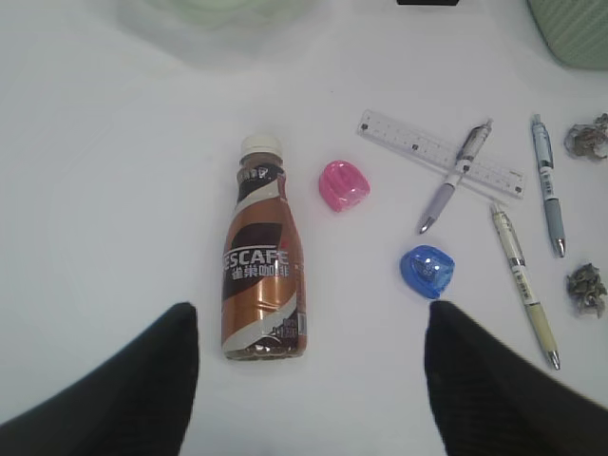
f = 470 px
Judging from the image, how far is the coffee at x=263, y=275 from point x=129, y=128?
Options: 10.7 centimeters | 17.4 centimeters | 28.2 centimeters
17.4 centimeters
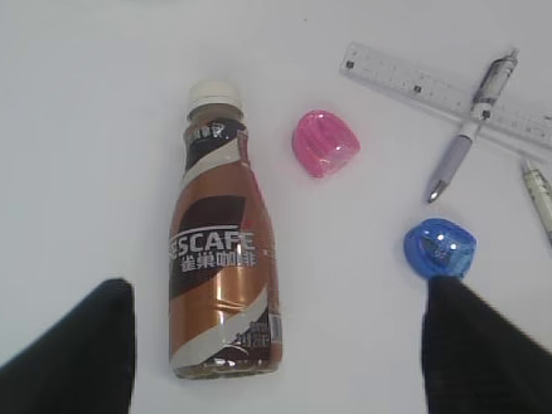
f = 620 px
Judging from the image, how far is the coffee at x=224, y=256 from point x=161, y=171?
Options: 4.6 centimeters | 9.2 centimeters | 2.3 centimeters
9.2 centimeters
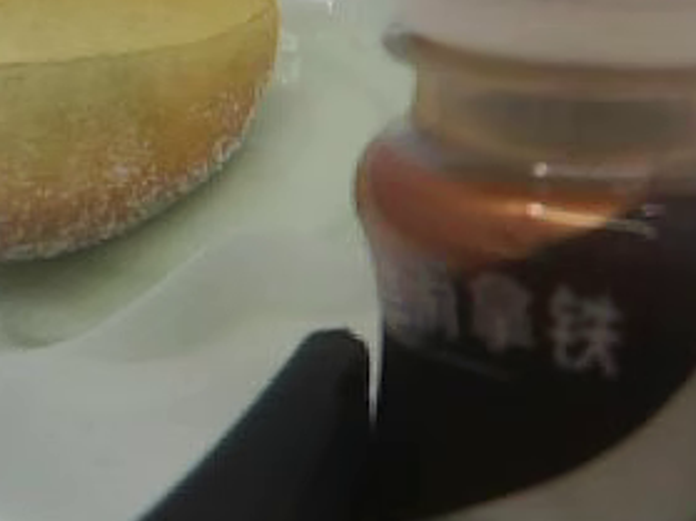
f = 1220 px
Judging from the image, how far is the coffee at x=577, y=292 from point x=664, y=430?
1.3 centimeters
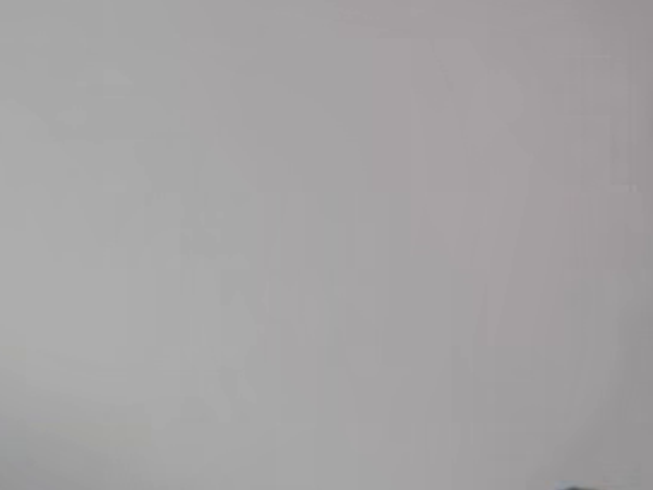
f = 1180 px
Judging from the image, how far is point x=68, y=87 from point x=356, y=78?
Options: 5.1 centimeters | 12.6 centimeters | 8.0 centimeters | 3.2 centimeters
8.0 centimeters
